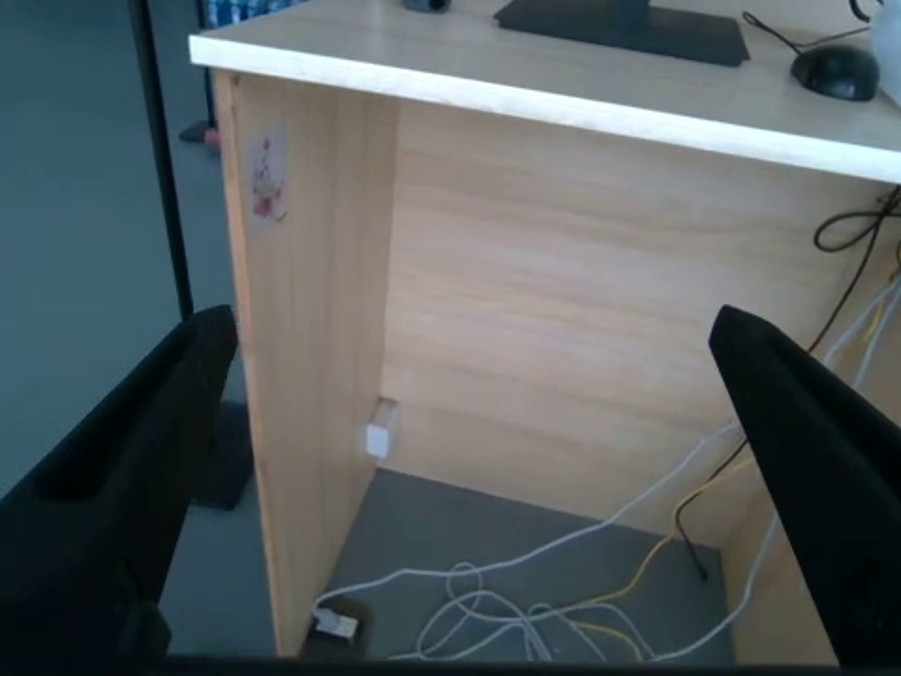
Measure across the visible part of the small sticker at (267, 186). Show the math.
Real span ≈ 8.2 cm
Edge pixels: (267, 136), (267, 224)
Span in pixels = 224 - 136 = 88 px
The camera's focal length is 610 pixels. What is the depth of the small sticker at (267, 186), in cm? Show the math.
Depth = focal length * real span / span in pixels = 610 * 8.2 / 88 = 56.8 cm
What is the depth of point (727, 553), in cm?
117.3
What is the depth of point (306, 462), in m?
0.870
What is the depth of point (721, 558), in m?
1.189
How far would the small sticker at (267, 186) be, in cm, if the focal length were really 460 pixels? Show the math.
Depth = focal length * real span / span in pixels = 460 * 8.2 / 88 = 42.9 cm
